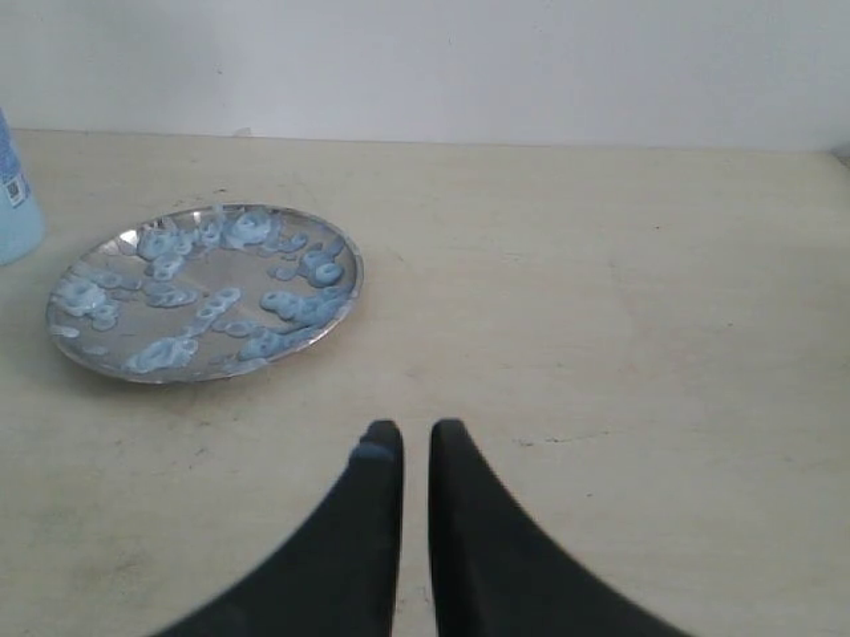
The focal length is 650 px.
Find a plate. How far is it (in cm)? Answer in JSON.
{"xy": [206, 291], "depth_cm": 45.1}
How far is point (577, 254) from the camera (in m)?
0.496
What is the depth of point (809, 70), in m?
0.588
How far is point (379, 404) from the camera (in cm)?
36.7
